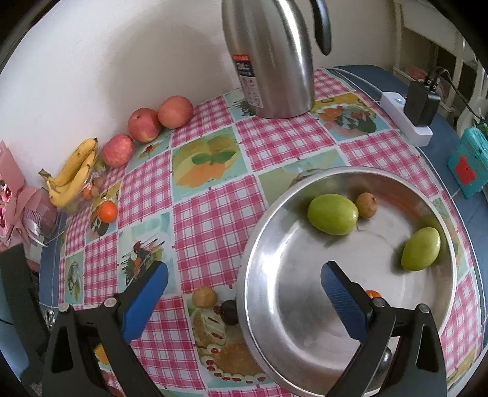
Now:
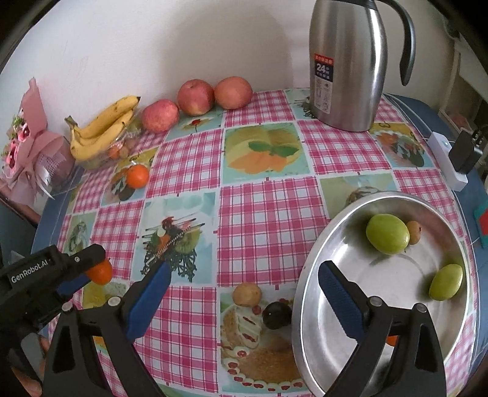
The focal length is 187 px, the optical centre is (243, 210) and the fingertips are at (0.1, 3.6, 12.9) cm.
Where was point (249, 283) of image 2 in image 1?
[205, 287]
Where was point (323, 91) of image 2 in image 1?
[250, 88]
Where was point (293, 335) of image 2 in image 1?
[241, 329]
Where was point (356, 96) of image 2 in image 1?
[285, 82]
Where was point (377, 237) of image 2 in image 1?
[320, 220]
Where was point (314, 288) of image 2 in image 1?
[259, 283]
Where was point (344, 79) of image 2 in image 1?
[266, 70]
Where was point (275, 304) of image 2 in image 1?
[227, 303]
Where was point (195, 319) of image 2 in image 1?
[172, 326]
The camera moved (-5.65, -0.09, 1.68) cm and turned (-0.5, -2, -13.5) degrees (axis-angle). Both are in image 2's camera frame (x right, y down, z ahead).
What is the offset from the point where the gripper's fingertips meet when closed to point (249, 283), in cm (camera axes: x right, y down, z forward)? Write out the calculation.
Same point in image 1: (205, 287)
Lens distortion: too large to triangulate
Depth by eye ≈ 15.8 cm
Right of the camera ≈ 0.5 cm
Down from the camera ≈ 6.6 cm
Offset = (right, down, depth) - fingertips = (0.5, 6.6, 15.8) - (0.1, 3.6, 12.9) = (0.4, 3.0, 2.9) cm
Between the fingers? no
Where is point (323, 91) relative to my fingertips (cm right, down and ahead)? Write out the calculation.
Same point in image 1: (250, 88)
Lens distortion: too large to triangulate
Depth by eye ≈ 21.7 cm
Right of the camera ≈ 11.8 cm
Down from the camera ≈ -17.4 cm
Offset = (right, down, depth) - fingertips = (11.8, -17.4, 21.7) - (0.1, 3.6, 12.9) = (11.7, -21.0, 8.8) cm
Between the fingers? no
